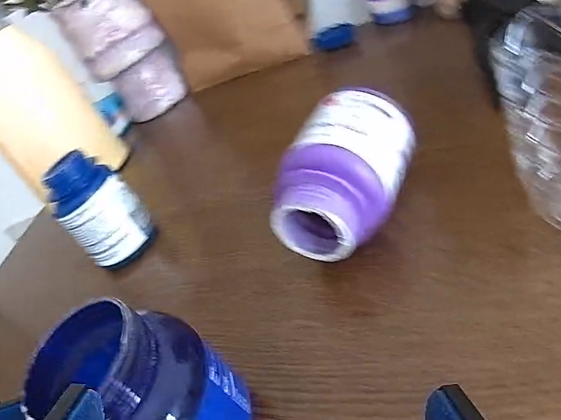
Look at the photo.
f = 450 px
The blue jar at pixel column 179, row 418 is the target. Which way does the small blue bottle at pixel column 93, row 204 have to move in the image to reach it, right or left? right
is the blue jar down or up from the purple bottle at pixel column 341, row 174 in the photo? one word answer down
Measured from the camera, is the small blue bottle at pixel column 93, row 204 farther or closer than the blue jar? farther
The small blue bottle at pixel column 93, row 204 stays where it is. Does the purple bottle at pixel column 341, row 174 need to be moved left or right to reach it? left
Image-space vertical direction needed to move the blue jar onto the small blue bottle at pixel column 93, row 204: up or down? up
Can you tell whether the small blue bottle at pixel column 93, row 204 is farther from the camera or closer to it than the purple bottle at pixel column 341, row 174? farther
So the gripper opens to 50 millimetres. Is the purple bottle at pixel column 341, row 174 narrow enough for it? no
